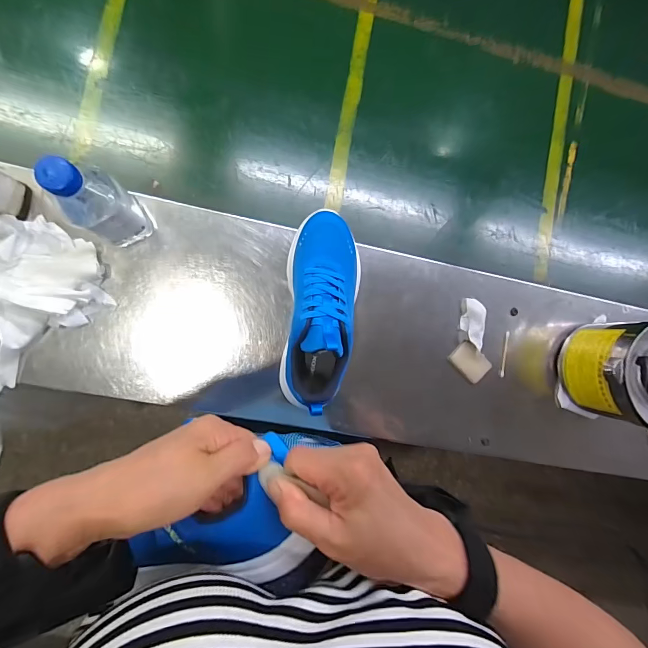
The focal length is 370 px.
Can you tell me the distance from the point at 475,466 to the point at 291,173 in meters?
1.21

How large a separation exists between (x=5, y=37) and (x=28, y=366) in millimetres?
434

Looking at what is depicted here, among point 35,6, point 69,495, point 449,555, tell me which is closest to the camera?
point 69,495

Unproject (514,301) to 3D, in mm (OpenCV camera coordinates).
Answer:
(287, -35, 551)

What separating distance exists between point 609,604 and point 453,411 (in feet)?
4.98

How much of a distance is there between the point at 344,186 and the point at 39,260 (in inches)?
16.20

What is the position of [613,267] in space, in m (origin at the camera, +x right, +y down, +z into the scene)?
(0.484, -0.096, 0.605)

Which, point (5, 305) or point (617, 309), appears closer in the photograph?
point (5, 305)

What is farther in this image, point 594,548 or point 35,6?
point 594,548

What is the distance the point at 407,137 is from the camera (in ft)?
1.86

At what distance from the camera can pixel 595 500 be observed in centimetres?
142.7

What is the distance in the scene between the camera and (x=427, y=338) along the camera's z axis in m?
0.54

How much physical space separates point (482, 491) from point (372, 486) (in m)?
1.30

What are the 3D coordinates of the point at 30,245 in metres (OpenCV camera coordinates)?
(-0.357, -0.096, 0.449)

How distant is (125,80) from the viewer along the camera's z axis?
1.650 feet

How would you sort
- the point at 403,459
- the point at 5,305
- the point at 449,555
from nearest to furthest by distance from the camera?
1. the point at 449,555
2. the point at 5,305
3. the point at 403,459

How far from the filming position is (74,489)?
7.82 inches

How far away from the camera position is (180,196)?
0.51 m

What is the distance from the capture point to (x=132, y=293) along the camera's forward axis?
1.574 ft

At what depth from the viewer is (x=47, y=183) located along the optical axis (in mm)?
322

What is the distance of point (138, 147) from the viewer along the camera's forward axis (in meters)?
0.50

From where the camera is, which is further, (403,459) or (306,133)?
(403,459)

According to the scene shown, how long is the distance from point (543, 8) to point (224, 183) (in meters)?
0.63
